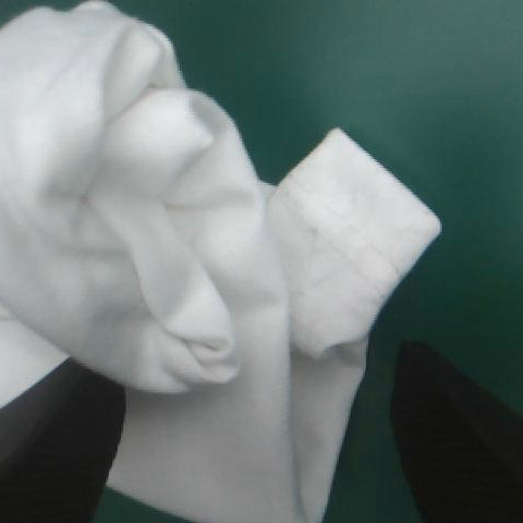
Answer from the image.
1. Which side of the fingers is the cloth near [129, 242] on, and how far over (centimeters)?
It's 2.4 cm left.
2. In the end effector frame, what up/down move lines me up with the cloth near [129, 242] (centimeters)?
3.8 cm up in the tool frame.
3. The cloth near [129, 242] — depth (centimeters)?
Maybe 9.7 cm.
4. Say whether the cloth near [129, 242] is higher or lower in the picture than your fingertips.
The cloth near [129, 242] is higher in the picture.
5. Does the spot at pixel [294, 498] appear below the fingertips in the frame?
Yes.
